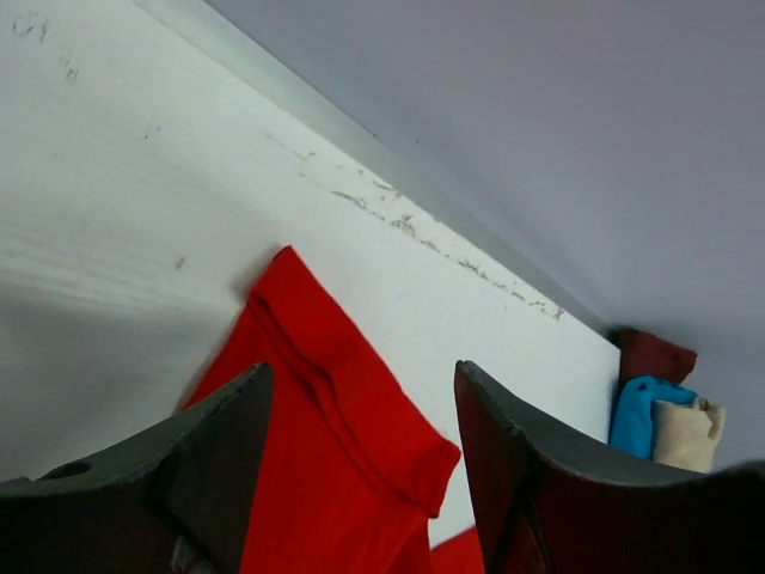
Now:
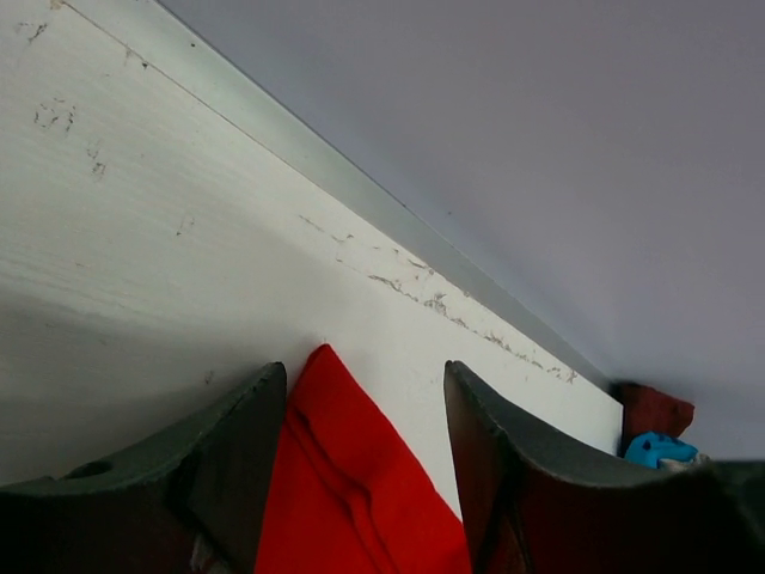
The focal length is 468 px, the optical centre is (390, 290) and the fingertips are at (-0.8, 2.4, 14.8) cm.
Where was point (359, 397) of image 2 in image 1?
[322, 296]
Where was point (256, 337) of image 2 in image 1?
[222, 233]
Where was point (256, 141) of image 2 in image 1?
[217, 62]
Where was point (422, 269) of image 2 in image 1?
[388, 191]
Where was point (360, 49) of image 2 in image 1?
out of view
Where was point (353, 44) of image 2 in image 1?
out of view
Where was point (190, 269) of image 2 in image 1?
[158, 168]
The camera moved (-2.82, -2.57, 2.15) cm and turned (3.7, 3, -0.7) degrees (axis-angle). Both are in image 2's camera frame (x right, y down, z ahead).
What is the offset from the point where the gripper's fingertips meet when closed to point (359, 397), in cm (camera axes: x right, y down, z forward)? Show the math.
In image 1: (322, 296)
Lens distortion: small
Corrected for the turn = (322, 296) rotated by (-3.7, -3, 0.7) degrees = (296, 325)
Shift in y = 325 − 397 = -72 px
Pixels from centre = 325 − 290 = 35 px
Depth = (focal length × move down − pixels from centre × move ahead) ÷ shift = (468 × (-2.57) − 35 × 2.15) ÷ (-72) = (-1202.76 − 75.25) ÷ (-72) = -1278.01 ÷ (-72) = 17.8 cm
Right of the camera = (x − centre x) × depth ÷ focal length = (359 − 390) × 17.8 ÷ 468 = -1.2 cm
Down from the camera = (y − centre y) × depth ÷ focal length = (397 − 290) × 17.8 ÷ 468 = 4.1 cm
Offset = (right, down, depth) − fingertips = (-1.2, 4.1, 17.8) − (-0.8, 2.4, 14.8) = (-0.4, 1.7, 3.0) cm
Between the fingers? no
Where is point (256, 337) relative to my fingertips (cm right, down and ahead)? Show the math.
In image 1: (222, 233)
Lens distortion: small
Corrected for the turn = (222, 233) rotated by (-3.7, -3, 0.7) degrees = (195, 260)
Shift in y = 260 − 337 = -77 px
Pixels from centre = 260 − 290 = -30 px
Depth = (focal length × move down − pixels from centre × move ahead) ÷ shift = (468 × (-2.57) − (-30) × 2.15) ÷ (-77) = (-1202.76 − (-64.5)) ÷ (-77) = -1138.26 ÷ (-77) = 14.8 cm
Right of the camera = (x − centre x) × depth ÷ focal length = (256 − 390) × 14.8 ÷ 468 = -4.2 cm
Down from the camera = (y − centre y) × depth ÷ focal length = (337 − 290) × 14.8 ÷ 468 = 1.5 cm
Offset = (right, down, depth) − fingertips = (-4.2, 1.5, 14.8) − (-0.8, 2.4, 14.8) = (-3.4, -0.9, 0.0) cm
Between the fingers? maybe
